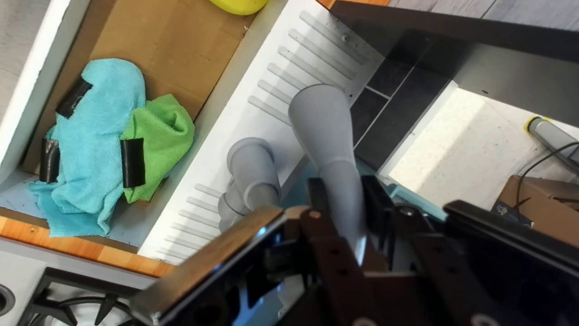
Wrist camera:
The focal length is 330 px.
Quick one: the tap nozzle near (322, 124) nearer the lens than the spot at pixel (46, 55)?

Yes

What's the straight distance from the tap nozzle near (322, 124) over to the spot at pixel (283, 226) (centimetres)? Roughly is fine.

The direct distance between the tap nozzle near (322, 124) and the spot at pixel (283, 226) works out to 8 centimetres.

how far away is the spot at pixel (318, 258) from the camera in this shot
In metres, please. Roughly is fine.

Along the camera's viewing axis, the spot at pixel (318, 258) is 0.09 metres out.

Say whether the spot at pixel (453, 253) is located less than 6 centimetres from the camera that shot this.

No

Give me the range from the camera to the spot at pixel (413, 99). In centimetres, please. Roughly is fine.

Along the camera's viewing axis, the spot at pixel (413, 99) is 28 centimetres out.

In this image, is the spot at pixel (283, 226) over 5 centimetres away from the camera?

Yes

